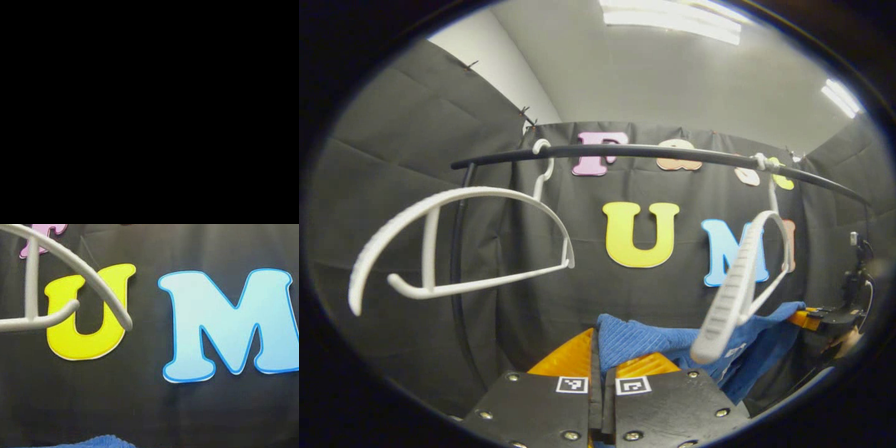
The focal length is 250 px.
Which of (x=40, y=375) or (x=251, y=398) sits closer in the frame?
(x=251, y=398)

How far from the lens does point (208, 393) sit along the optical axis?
51.8 cm

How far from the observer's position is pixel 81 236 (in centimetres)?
77.4

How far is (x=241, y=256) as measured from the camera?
597 millimetres

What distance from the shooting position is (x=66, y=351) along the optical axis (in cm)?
64.5

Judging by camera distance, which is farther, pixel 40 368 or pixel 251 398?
pixel 40 368

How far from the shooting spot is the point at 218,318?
554mm

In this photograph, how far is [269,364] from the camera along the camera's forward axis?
0.501m

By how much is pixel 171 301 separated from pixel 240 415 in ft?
1.158

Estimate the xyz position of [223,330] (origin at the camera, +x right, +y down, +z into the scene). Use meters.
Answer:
(0.169, -0.016, 0.543)

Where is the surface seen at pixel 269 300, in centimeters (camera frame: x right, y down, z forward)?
(28.6, -10.1, 53.5)

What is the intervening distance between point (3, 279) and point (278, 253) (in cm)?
93.6

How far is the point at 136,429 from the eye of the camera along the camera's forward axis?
1.726ft

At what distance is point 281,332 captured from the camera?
1.675ft

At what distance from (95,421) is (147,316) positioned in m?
0.325

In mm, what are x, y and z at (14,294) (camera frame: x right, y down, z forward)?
(-486, -170, 770)

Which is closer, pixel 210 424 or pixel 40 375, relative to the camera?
pixel 210 424

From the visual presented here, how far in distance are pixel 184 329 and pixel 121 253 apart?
1.122 feet

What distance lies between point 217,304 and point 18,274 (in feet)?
2.343

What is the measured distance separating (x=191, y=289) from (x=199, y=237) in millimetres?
207

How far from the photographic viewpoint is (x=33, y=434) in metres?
0.581
